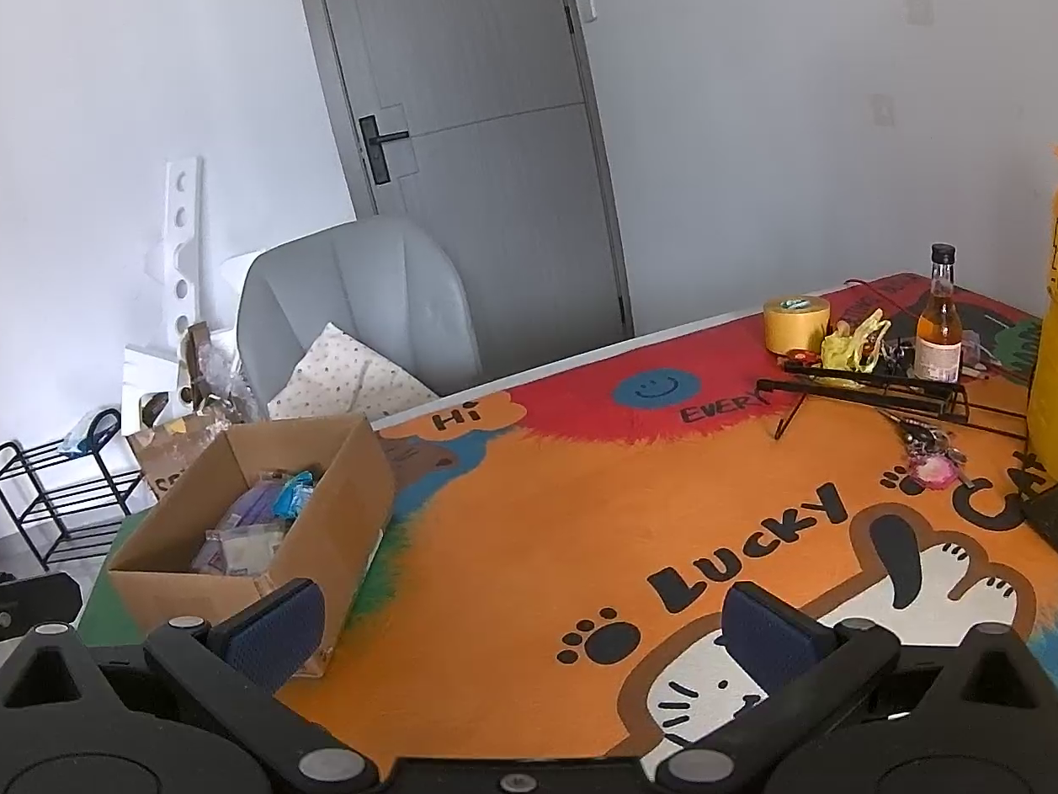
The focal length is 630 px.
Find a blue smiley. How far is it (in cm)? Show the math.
Pixel: (656, 389)
Edges: (615, 389), (699, 389)
Size in the image = 699 − 615 = 84 px
Real size ≈ 9.2 cm
Distance = focal length × real size ÷ size in the image = 630 × 9.2 ÷ 84 = 69.0 cm
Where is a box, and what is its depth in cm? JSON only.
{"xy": [329, 548], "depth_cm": 41.7}
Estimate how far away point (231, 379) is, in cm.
182.1
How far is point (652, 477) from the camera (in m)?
0.52
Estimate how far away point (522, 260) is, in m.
2.13
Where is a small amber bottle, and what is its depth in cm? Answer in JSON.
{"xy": [937, 327], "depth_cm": 51.4}
